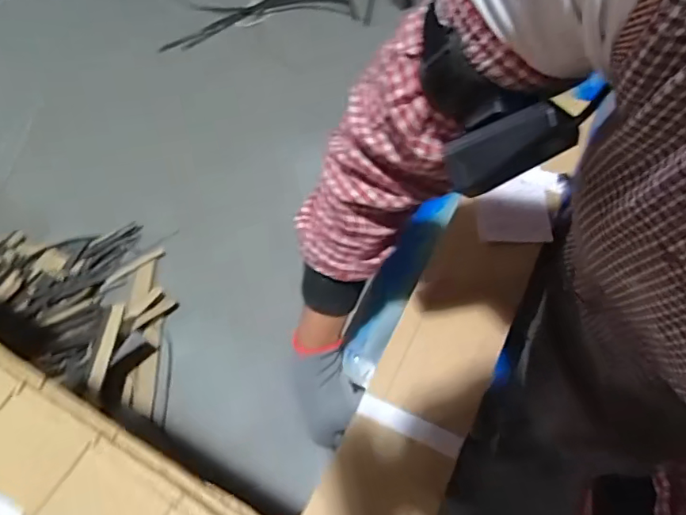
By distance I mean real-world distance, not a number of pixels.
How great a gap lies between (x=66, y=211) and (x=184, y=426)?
2.703 feet

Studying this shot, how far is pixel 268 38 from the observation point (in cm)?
195.5

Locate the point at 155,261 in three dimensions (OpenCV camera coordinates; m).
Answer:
(-0.571, 0.011, 1.548)

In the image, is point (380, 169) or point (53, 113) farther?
point (53, 113)

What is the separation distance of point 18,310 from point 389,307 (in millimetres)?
1205

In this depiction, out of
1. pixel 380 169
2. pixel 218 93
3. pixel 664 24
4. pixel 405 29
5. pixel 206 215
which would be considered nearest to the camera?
pixel 664 24

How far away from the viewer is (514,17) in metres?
0.235

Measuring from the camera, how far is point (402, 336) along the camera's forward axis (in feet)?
1.650

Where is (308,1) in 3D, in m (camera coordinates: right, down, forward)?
(-0.137, -1.013, 2.016)

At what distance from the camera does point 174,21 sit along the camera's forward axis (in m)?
2.039

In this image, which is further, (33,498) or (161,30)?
(161,30)

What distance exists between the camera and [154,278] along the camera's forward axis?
1.508 m

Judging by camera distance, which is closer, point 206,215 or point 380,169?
point 380,169

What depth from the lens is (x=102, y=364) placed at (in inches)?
48.91

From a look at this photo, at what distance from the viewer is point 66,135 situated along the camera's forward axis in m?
1.823

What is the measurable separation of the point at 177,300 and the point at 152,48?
111.9 cm

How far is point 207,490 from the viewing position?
18.83 inches

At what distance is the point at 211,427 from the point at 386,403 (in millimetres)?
1001

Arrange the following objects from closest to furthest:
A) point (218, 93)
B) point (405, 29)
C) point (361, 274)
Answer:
point (405, 29) < point (361, 274) < point (218, 93)

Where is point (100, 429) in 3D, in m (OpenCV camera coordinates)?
(-0.235, 0.167, 0.494)

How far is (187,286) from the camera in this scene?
1527 mm

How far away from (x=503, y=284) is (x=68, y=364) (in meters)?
1.215

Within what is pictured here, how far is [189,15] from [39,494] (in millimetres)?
2004
